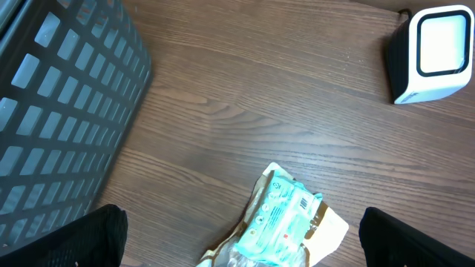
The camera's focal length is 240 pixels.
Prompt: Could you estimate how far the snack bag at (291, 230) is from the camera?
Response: ~334 millimetres

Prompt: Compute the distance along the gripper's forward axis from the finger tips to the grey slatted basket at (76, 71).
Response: ~163 millimetres

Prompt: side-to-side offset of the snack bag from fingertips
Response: 73 millimetres right

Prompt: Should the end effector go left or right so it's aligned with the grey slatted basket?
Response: Left

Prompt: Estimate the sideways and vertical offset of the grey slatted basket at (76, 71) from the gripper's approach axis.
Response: 156 millimetres left; 25 millimetres up

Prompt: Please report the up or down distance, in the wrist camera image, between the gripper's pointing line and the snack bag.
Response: 195 millimetres down

